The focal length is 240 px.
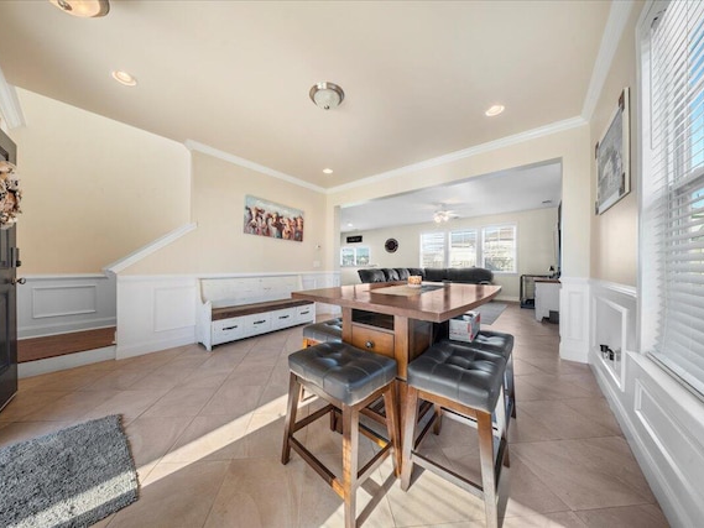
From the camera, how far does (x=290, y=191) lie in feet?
13.5

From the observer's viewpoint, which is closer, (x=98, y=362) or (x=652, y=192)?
(x=652, y=192)

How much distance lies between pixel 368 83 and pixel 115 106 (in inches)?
95.3

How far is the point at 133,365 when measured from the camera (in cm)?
231

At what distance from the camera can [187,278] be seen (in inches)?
117

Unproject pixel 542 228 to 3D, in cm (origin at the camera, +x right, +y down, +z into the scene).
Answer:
(467, -88, 623)

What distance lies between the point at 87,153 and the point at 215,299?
2.64m

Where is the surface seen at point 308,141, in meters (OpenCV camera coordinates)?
(-0.55, -1.49, 2.92)

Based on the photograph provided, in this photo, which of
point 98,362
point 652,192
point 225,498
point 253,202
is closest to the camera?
point 225,498

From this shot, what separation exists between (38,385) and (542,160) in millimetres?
5217

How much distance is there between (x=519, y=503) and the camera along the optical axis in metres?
1.06

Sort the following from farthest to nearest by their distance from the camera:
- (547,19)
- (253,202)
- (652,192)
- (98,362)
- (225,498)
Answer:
(253,202), (98,362), (547,19), (652,192), (225,498)

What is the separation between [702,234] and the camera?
919mm

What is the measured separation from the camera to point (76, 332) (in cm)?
295

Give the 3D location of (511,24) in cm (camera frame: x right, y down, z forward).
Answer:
(97, -148, 154)

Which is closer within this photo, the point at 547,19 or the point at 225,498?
the point at 225,498

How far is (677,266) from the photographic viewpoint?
3.59 feet

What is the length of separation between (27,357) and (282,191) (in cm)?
334

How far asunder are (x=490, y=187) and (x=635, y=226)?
3451mm

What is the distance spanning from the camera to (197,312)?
9.88 ft

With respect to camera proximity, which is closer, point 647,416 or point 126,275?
point 647,416

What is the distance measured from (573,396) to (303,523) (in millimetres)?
2098

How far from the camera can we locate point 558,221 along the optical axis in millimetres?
5603
